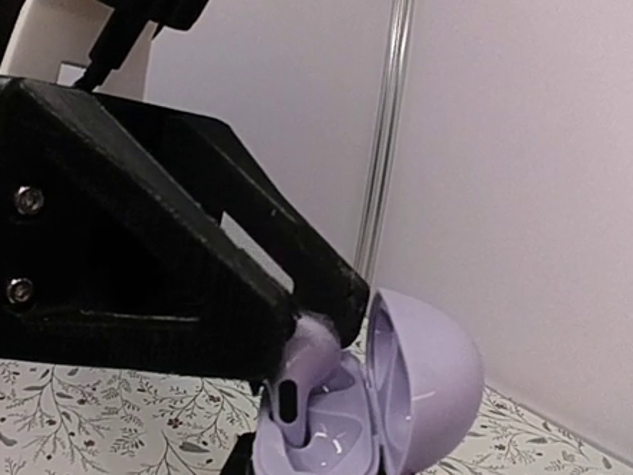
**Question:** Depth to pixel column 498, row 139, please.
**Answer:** 28.6 in.

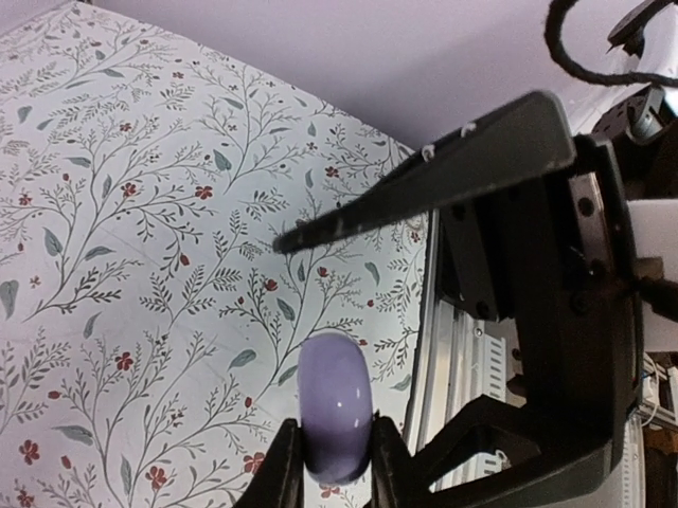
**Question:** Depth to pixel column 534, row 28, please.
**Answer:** 15.6 in.

